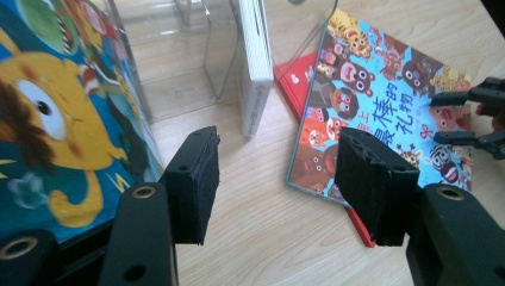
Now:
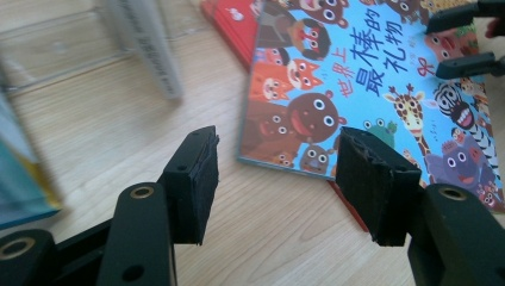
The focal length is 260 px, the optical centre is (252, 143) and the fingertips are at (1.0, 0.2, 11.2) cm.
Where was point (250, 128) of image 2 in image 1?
[298, 164]
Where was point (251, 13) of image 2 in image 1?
[305, 79]
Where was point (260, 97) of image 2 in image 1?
[306, 143]
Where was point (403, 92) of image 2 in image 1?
[406, 149]
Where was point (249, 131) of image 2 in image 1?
[297, 166]
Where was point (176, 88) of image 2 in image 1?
[253, 128]
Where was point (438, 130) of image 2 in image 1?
[429, 181]
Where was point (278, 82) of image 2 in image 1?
[319, 134]
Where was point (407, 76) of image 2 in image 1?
[412, 138]
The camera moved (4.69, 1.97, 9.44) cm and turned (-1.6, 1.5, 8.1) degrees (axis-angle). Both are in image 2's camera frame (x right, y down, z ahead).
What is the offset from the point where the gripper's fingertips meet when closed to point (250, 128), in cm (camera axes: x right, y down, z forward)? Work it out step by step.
Same point in image 1: (298, 164)
Lens distortion: small
Corrected for the turn = (298, 164) rotated by (1.6, -1.5, -8.1) degrees = (293, 150)
Shift in x = 293 − 250 = 43 px
Pixels from centre = 293 − 252 = 41 px
Depth = (focal length × move right − pixels from centre × move ahead) / shift = (260 × 4.69 − 41 × 9.44) / 43 = (1219.4 − 387.04) / 43 = 832.36 / 43 = 19.4 cm
Right of the camera = (x − centre x) × depth / focal length = (250 − 252) × 19.4 / 260 = -0.1 cm
Down from the camera = (y − centre y) × depth / focal length = (128 − 143) × 19.4 / 260 = -1.1 cm
Offset = (right, down, depth) − fingertips = (-0.1, -1.1, 19.4) − (1.0, 0.2, 11.2) = (-1.1, -1.3, 8.2) cm
Would the fingertips close on that exact spot? no
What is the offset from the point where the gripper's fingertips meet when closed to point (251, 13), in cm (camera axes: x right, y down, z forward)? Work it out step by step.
Same point in image 1: (305, 79)
Lens distortion: small
Corrected for the turn = (305, 79) rotated by (1.6, -1.5, -8.1) degrees = (288, 65)
Shift in y = 65 − 13 = 52 px
Pixels from centre = 65 − 143 = -78 px
Depth = (focal length × move down − pixels from centre × move ahead) / shift = (260 × 1.97 − (-78) × 9.44) / 52 = (512.2 − (-736.32)) / 52 = 1248.52 / 52 = 24.0 cm
Right of the camera = (x − centre x) × depth / focal length = (251 − 252) × 24.0 / 260 = -0.1 cm
Down from the camera = (y − centre y) × depth / focal length = (13 − 143) × 24.0 / 260 = -12.0 cm
Offset = (right, down, depth) − fingertips = (-0.1, -12.0, 24.0) − (1.0, 0.2, 11.2) = (-1.1, -12.2, 12.8) cm
Would the fingertips close on that exact spot? no
